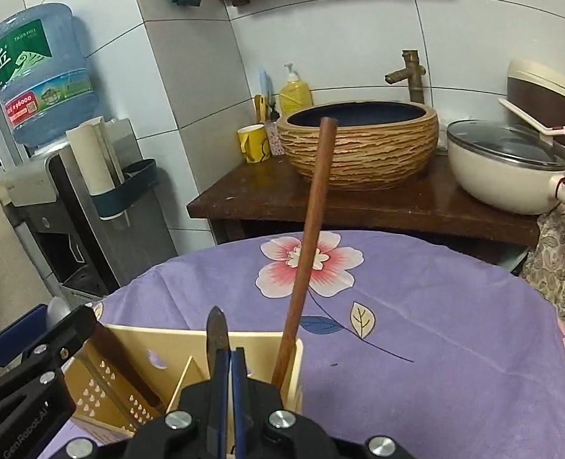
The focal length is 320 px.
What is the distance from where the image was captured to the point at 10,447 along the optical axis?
0.054m

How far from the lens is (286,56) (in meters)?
0.917

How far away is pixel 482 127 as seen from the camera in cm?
57.1

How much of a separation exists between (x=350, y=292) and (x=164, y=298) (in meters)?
0.260

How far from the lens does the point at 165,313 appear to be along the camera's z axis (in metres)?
0.406

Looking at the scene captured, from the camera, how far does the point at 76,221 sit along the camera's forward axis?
0.637 meters

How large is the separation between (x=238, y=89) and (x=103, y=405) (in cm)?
97.7

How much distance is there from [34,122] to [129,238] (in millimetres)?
412

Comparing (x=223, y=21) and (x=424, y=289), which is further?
(x=223, y=21)

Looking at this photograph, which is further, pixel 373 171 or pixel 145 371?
pixel 373 171

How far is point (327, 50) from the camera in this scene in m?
0.864

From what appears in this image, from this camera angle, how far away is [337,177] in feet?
2.075

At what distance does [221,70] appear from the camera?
87.3 cm

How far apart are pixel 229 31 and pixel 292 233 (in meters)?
0.775

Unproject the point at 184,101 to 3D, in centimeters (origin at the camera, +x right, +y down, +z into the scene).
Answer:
(-23.5, -33.5, 74.9)

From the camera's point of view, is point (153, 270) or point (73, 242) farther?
point (73, 242)

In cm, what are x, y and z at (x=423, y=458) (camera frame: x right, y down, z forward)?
(12.6, 17.8, 19.5)

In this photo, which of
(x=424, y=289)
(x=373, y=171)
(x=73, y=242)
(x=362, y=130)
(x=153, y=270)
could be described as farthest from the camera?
(x=73, y=242)

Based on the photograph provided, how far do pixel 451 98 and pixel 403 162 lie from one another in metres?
0.426

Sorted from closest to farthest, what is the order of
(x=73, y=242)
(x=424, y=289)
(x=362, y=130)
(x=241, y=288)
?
(x=424, y=289), (x=241, y=288), (x=362, y=130), (x=73, y=242)

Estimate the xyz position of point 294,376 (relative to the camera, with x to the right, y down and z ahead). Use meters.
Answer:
(0.007, 0.066, 0.134)

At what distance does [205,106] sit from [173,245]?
17.42 inches

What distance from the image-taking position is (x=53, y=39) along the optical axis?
52.8cm
